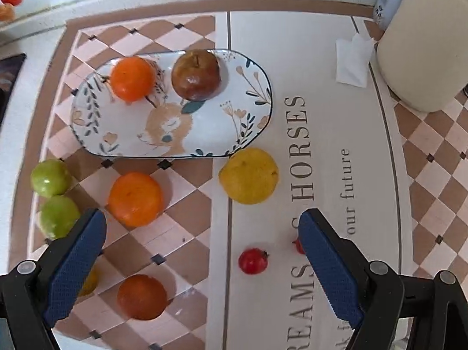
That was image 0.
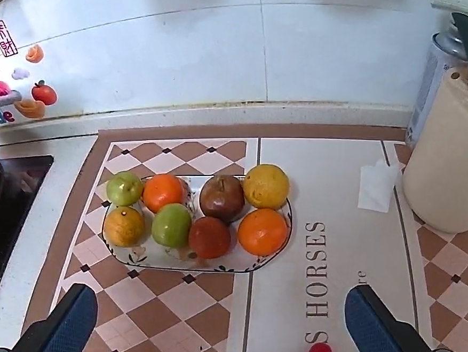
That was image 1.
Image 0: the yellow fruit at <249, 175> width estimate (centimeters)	6.1
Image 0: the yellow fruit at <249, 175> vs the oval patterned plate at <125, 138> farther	oval patterned plate
